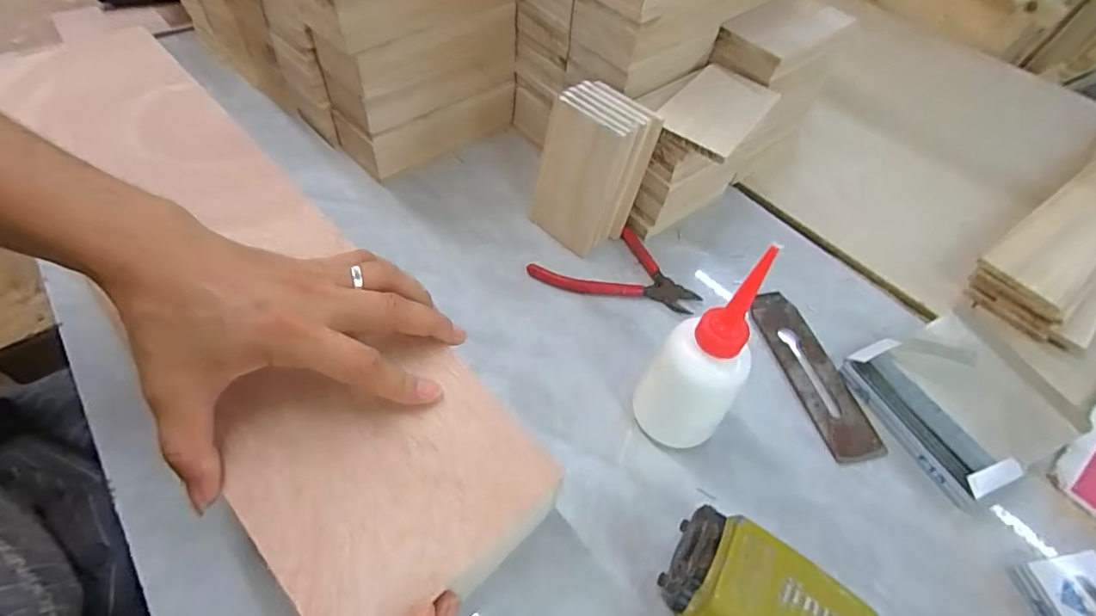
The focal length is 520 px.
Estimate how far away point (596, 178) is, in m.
0.441
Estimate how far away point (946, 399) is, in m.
0.398
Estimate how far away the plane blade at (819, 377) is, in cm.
43.5
